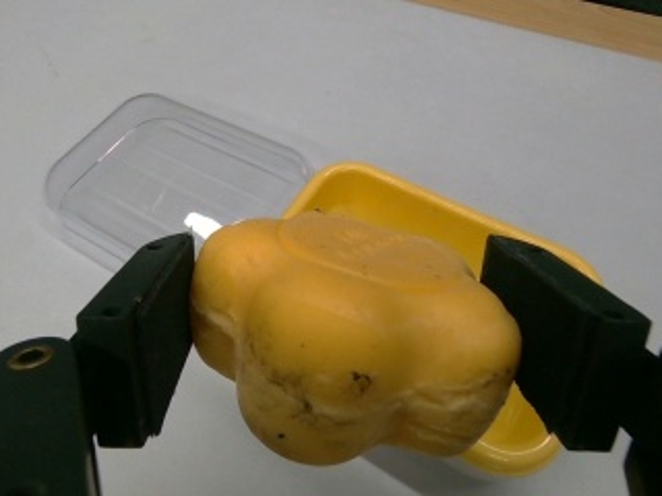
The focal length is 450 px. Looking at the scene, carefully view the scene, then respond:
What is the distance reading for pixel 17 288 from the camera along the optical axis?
217 mm

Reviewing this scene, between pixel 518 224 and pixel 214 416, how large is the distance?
0.174 meters

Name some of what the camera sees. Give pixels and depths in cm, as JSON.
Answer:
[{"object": "yellow tray", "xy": [398, 203], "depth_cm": 20.8}, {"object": "lid", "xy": [160, 176], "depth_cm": 25.5}]

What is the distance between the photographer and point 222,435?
18.2 centimetres

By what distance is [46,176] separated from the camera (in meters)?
0.256

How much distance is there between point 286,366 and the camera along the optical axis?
2.67 inches

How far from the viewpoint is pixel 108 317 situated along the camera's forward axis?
0.064 meters

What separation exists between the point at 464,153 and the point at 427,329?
20.8 centimetres

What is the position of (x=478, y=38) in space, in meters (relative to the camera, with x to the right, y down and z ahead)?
(0.102, -0.146, 0.320)

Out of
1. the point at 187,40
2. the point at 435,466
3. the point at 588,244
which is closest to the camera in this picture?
the point at 435,466

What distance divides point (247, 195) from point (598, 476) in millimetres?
200

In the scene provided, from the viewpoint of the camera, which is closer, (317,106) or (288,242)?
(288,242)

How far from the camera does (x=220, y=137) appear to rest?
27.1 cm

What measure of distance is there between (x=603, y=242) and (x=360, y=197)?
123 mm

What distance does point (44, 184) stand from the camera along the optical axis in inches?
9.95

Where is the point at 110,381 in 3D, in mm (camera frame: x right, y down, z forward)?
(-33, 20, 65)

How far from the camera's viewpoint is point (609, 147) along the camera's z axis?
0.869 feet

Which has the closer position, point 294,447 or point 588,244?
point 294,447
